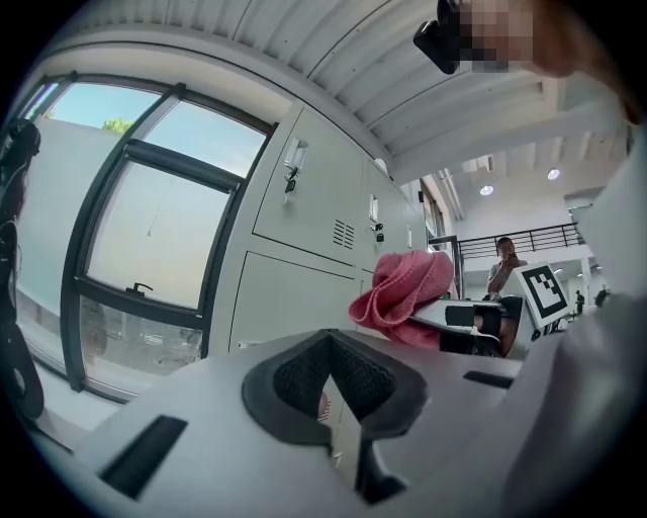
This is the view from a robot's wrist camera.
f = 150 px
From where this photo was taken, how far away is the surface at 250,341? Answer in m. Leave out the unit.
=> 0.221
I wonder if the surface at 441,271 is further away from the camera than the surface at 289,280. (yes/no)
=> no
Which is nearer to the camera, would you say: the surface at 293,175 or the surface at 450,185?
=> surface at 293,175
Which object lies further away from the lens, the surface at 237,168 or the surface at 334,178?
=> surface at 237,168
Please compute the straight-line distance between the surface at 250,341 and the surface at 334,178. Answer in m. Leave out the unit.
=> 0.420
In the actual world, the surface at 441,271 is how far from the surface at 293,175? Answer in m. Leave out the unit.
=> 0.289
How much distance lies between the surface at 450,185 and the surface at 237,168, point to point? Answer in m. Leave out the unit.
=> 5.548
